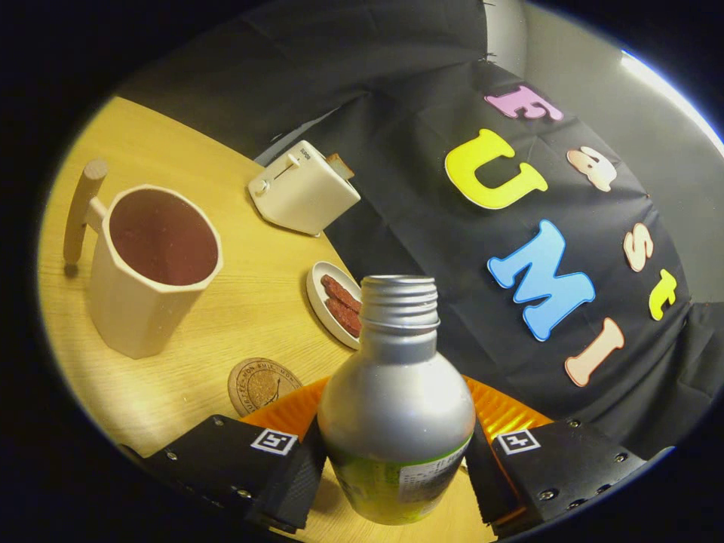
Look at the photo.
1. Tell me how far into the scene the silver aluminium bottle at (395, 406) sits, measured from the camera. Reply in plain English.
The camera is separated from the silver aluminium bottle at (395, 406) by 71 mm.
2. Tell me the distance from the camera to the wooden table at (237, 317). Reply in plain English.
The wooden table at (237, 317) lies at roughly 223 mm from the camera.
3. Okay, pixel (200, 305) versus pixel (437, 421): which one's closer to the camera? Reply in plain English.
Of pixel (200, 305) and pixel (437, 421), the one in front from the camera's view is pixel (437, 421).
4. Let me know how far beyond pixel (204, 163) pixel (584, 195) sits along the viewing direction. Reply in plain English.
The distance from the camera to pixel (584, 195) minus the distance to pixel (204, 163) comes out to 181 mm.
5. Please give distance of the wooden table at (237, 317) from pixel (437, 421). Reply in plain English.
The actual distance between the wooden table at (237, 317) and pixel (437, 421) is close to 217 mm.
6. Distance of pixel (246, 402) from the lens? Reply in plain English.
Pixel (246, 402) is at a depth of 148 mm.
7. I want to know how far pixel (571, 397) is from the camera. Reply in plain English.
From the viewpoint of this photo, pixel (571, 397) is 508 mm away.
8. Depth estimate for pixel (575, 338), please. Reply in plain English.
From the viewpoint of this photo, pixel (575, 338) is 540 mm away.
